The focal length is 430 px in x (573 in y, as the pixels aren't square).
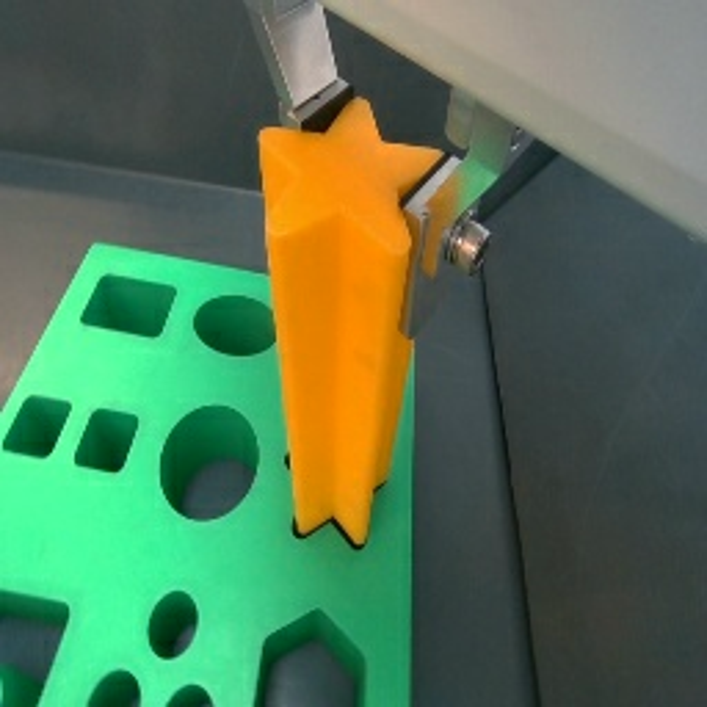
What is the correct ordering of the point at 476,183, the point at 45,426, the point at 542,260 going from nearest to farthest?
the point at 476,183 → the point at 45,426 → the point at 542,260

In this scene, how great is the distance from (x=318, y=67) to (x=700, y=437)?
0.24 meters

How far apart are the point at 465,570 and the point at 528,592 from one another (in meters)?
0.04

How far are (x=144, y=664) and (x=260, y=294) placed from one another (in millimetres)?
171

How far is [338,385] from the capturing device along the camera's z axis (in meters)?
0.15

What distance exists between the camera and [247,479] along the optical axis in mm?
278

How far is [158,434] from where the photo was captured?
0.773 feet

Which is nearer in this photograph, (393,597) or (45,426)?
(393,597)

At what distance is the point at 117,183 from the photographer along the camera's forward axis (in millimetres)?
408

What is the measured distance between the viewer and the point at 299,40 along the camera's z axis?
12.1cm

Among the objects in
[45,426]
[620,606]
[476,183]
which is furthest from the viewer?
[45,426]

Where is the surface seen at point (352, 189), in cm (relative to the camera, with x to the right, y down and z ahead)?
(0.2, -3.3, 11.6)

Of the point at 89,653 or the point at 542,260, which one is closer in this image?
the point at 89,653

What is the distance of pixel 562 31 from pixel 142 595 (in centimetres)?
22.0

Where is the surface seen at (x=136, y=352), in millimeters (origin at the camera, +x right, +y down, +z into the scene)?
(-126, 0, 259)

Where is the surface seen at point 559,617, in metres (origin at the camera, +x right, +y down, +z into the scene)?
(0.120, 0.111, 0.239)

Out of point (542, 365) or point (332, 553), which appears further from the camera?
point (542, 365)

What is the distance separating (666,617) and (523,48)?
0.752 feet

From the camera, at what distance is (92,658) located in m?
0.18

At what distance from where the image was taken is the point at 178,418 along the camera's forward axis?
24.2cm

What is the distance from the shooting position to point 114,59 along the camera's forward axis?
1.186ft

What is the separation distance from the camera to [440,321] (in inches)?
14.33

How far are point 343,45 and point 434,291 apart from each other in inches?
11.11
